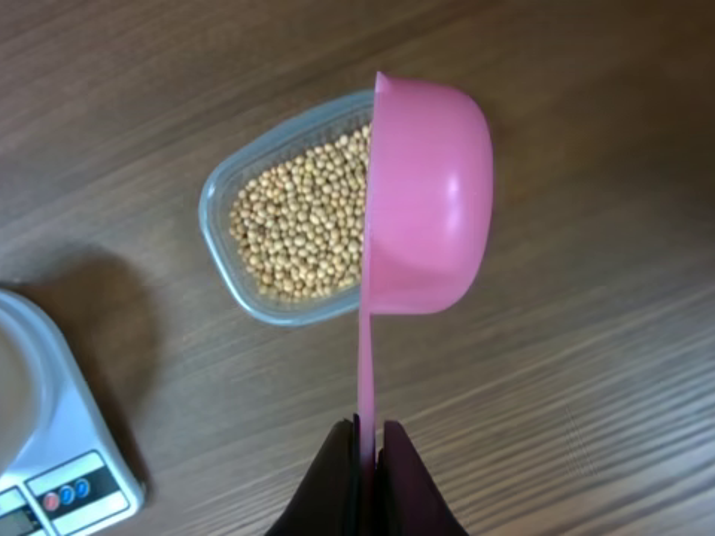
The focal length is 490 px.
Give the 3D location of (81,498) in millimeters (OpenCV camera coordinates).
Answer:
(-215, 180, 379)

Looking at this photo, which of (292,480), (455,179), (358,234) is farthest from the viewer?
(292,480)

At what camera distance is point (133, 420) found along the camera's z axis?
392 millimetres

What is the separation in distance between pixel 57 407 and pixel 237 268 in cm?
19.4

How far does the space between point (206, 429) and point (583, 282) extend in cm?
31.3

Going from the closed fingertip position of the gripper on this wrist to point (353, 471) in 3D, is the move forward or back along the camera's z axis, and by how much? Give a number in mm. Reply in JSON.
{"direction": "back", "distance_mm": 20}

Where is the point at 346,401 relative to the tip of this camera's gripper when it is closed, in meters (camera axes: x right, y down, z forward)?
(-0.010, 0.068, 0.279)

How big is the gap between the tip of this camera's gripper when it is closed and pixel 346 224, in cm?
23.2

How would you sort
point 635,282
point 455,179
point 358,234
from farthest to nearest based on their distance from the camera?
1. point 635,282
2. point 358,234
3. point 455,179

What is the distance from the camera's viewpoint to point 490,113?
35.7 centimetres

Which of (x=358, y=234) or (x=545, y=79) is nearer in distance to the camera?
(x=358, y=234)

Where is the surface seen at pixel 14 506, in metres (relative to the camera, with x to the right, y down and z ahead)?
(-0.269, 0.188, 0.382)

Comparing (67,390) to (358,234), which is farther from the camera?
(67,390)

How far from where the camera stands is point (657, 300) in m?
0.35

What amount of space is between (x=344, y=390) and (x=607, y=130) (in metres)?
0.28

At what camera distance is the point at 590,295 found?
35.4cm

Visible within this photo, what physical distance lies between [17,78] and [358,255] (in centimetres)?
32.1

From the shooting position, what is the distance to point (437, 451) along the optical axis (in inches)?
14.52

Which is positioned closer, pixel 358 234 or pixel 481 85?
pixel 358 234

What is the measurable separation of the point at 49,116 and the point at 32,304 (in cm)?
15.1

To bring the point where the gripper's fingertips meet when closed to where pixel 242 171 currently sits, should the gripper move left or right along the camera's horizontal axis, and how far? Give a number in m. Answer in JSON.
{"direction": "left", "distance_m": 0.076}

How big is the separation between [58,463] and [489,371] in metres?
0.34

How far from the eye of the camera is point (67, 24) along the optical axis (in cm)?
38.8

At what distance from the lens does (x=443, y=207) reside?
0.371ft

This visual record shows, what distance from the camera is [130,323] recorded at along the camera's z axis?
389 mm

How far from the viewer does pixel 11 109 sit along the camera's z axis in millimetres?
394

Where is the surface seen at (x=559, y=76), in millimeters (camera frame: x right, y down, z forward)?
(150, -142, 352)
